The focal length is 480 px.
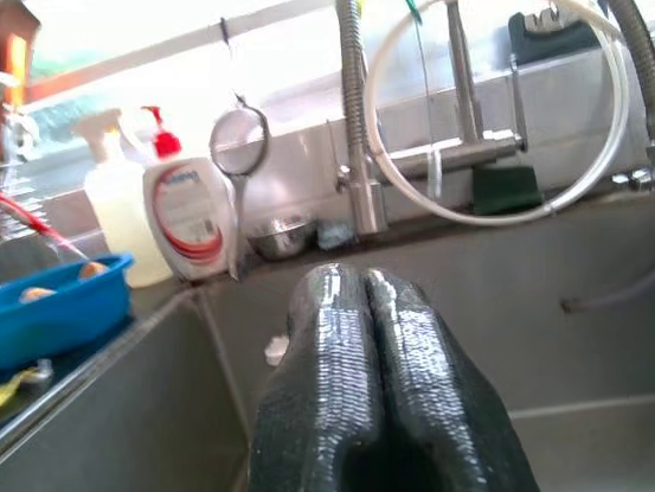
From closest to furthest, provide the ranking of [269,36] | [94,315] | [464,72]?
[94,315] → [464,72] → [269,36]

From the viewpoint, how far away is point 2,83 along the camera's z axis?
49.9 centimetres

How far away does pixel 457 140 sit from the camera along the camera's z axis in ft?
1.568

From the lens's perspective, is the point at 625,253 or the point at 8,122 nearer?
the point at 625,253

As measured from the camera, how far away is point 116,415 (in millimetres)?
371

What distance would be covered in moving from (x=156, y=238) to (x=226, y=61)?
0.228 m

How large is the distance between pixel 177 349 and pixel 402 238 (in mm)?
257

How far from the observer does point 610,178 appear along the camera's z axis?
490 mm

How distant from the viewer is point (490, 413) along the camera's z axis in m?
0.059

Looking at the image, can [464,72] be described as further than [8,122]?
No

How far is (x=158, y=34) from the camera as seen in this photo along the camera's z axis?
0.574 metres

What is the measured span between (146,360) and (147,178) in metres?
0.205

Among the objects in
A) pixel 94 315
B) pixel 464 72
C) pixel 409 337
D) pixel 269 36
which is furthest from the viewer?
pixel 269 36

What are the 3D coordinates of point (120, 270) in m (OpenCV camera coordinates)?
(-0.191, 0.023, 0.433)

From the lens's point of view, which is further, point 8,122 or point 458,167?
point 8,122

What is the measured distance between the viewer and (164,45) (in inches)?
22.38

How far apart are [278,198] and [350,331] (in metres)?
0.510

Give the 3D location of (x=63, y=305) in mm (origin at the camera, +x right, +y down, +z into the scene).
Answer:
(-222, 50, 392)

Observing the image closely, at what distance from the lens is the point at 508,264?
480 millimetres

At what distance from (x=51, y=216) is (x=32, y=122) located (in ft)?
0.409

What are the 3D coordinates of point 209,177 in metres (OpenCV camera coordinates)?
(-0.131, -0.076, 0.523)

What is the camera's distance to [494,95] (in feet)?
1.614

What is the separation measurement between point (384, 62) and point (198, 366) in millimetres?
370
